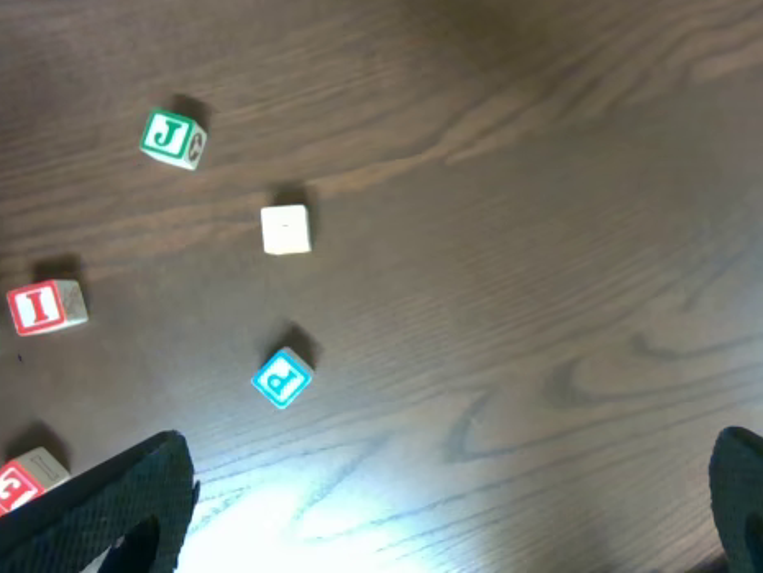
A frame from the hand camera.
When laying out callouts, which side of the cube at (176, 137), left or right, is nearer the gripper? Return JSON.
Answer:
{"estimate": "right"}
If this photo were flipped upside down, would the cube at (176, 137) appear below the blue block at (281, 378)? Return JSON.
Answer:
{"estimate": "yes"}
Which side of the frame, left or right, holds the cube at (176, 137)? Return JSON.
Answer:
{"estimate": "left"}
